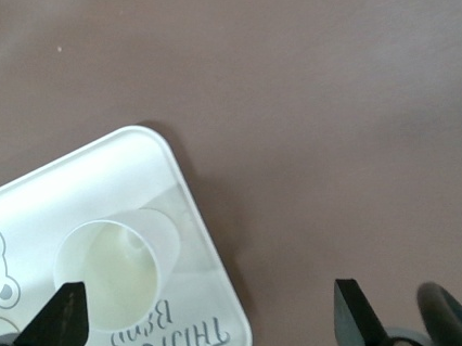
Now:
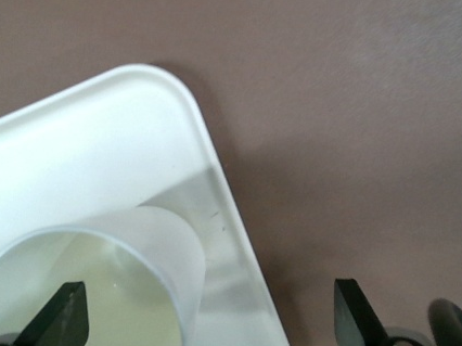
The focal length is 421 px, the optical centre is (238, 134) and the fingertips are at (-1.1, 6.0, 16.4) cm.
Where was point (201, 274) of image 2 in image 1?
[175, 247]
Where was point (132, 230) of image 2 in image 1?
[133, 221]
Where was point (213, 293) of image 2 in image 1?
[185, 259]
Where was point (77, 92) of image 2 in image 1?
[97, 144]
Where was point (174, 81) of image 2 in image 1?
[154, 135]
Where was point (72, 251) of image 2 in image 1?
[102, 235]
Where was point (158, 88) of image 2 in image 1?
[146, 138]
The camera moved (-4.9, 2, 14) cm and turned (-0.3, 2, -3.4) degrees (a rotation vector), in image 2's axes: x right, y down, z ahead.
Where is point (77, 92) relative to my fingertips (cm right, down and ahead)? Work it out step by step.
Same point in image 1: (97, 144)
Lens distortion: small
Without the rotation = (97, 144) rotated by (0.3, -2, 3.4) degrees = (80, 133)
Parallax in y = 133 - 92 = 41 px
Pixels from centre = 133 - 134 = -1 px
Depth = (focal length * move down - pixels from centre * move ahead) / parallax = (421 * 2 - (-1) * 14) / 41 = (842 - (-14)) / 41 = 856 / 41 = 20.9 cm
Right of the camera = (x - centre x) * depth / focal length = (77 - 238) * 20.9 / 421 = -8.0 cm
Down from the camera = (y - centre y) * depth / focal length = (92 - 134) * 20.9 / 421 = -2.1 cm
Offset = (right, down, depth) - fingertips = (-8.0, -2.1, 20.9) - (-1.1, 6.0, 16.4) = (-6.9, -8.1, 4.5) cm
Between the fingers? no
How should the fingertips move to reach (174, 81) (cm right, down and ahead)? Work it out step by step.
Same point in image 1: (154, 135)
Lens distortion: small
Without the rotation = (154, 135) rotated by (0.3, -2, 3.4) degrees = (139, 127)
Parallax in y = 127 - 81 = 46 px
Pixels from centre = 127 - 134 = -7 px
Depth = (focal length * move down - pixels from centre * move ahead) / parallax = (421 * 2 - (-7) * 14) / 46 = (842 - (-98)) / 46 = 940 / 46 = 20.4 cm
Right of the camera = (x - centre x) * depth / focal length = (174 - 238) * 20.4 / 421 = -3.1 cm
Down from the camera = (y - centre y) * depth / focal length = (81 - 134) * 20.4 / 421 = -2.6 cm
Offset = (right, down, depth) - fingertips = (-3.1, -2.6, 20.4) - (-1.1, 6.0, 16.4) = (-2.0, -8.6, 4.0) cm
Between the fingers? no
